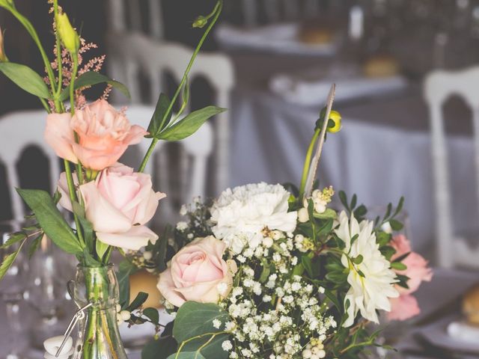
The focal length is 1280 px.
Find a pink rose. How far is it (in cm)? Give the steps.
Pixel: (118, 206)
Endpoints: (63, 173), (157, 235)
Size in pixels = √((157 - 63)² + (235 - 173)²) = 113 px
True size ≈ 8.5 cm
Depth = focal length × true size / size in pixels = 1280 × 8.5 / 113 = 96.3 cm
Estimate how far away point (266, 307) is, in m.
1.04
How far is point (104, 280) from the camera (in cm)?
100.2
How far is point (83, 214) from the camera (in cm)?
97.2
